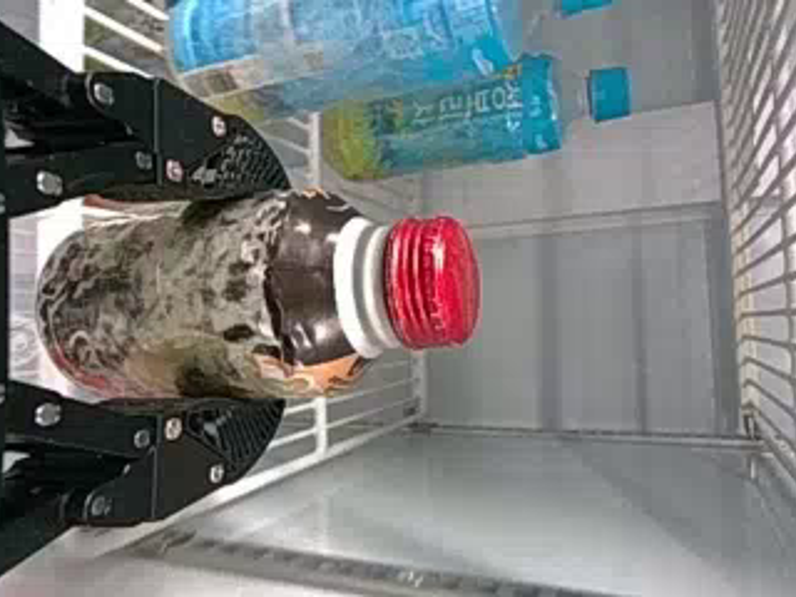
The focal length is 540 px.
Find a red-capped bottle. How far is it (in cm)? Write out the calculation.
Location: (138, 304)
Opposite edges: (258, 192), (258, 396)
Size in the image = 396 − 192 = 204 px
Actual size ≈ 5.5 cm
Distance from the camera = focal length × actual size / size in the image = 540 × 5.5 / 204 = 14.6 cm
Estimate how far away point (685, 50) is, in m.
0.455
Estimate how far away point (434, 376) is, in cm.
53.1
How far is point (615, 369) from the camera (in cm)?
47.8
